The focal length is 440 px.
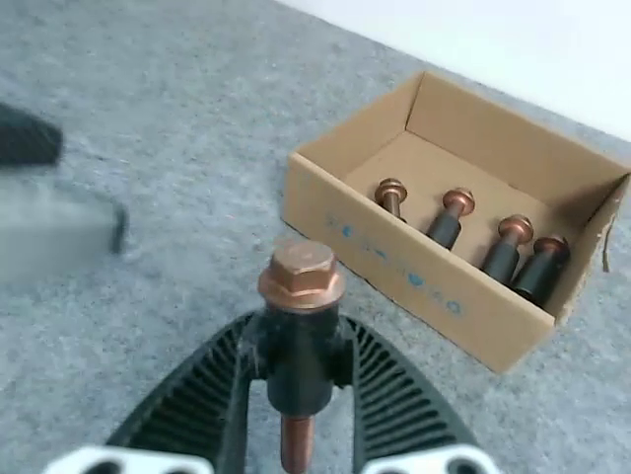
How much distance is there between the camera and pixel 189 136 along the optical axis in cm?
32.2

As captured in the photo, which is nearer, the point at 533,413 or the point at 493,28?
the point at 533,413

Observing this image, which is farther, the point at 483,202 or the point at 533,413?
the point at 483,202

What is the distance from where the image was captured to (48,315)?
216 millimetres

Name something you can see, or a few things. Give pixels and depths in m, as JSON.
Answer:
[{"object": "cardboard box", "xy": [394, 261], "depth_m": 0.226}]

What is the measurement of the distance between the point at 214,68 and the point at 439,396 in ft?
1.22

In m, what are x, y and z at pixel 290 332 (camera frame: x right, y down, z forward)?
(-0.009, 0.022, 0.104)

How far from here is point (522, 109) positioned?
0.41 meters

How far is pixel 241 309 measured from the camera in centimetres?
23.1

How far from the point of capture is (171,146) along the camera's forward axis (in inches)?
12.28

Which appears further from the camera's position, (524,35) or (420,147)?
(524,35)

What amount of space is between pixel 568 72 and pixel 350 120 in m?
0.24

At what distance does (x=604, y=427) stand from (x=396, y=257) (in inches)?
4.96

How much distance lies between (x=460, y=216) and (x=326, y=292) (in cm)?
21.5

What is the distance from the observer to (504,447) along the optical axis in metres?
0.20

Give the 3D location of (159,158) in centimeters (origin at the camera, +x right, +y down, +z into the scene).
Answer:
(-11.4, -5.4, 30.2)

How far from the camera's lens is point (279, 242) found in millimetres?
264

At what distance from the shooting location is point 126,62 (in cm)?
38.0
